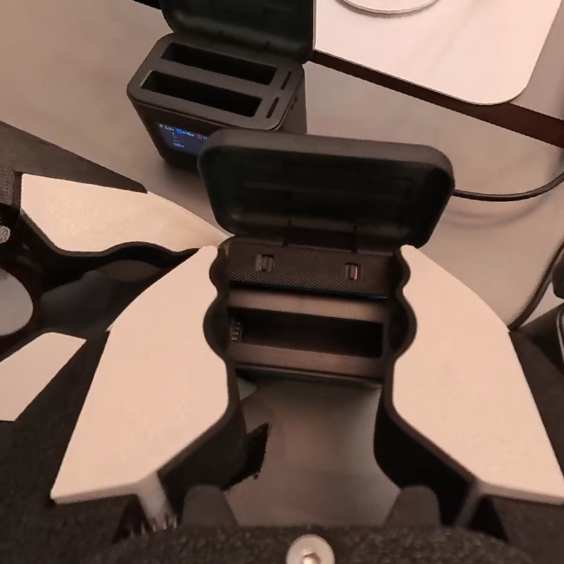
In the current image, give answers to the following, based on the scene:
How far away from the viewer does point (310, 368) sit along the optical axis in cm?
13.3

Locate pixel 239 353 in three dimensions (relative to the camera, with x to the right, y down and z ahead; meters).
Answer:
(-0.013, 0.023, 0.135)

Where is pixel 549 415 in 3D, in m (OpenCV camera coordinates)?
(0.047, 0.024, 0.069)

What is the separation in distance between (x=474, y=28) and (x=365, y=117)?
9.9 cm

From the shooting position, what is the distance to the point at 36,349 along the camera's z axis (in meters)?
0.128

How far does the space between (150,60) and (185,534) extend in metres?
0.204

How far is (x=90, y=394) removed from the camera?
79 mm

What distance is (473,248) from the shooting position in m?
0.200

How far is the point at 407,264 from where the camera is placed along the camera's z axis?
4.41 inches

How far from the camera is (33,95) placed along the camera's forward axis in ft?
0.858

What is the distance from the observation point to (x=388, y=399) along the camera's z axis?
0.074m

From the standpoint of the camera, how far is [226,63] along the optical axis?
0.198 m

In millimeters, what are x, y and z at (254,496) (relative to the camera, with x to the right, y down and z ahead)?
(-10, 88, 169)

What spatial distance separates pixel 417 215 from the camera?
134 millimetres
